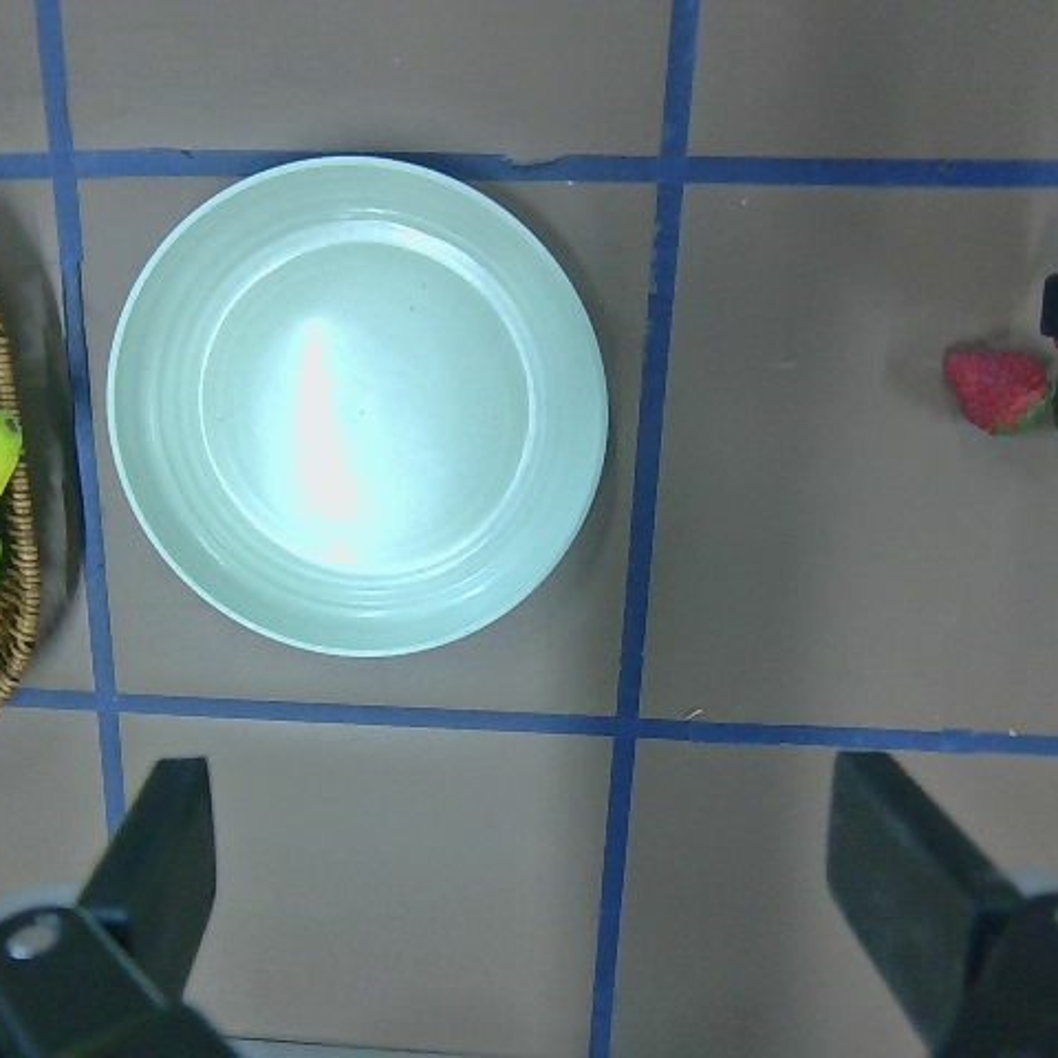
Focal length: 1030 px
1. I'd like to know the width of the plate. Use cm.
19.6 centimetres.
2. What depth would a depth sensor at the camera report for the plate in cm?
42.1 centimetres.
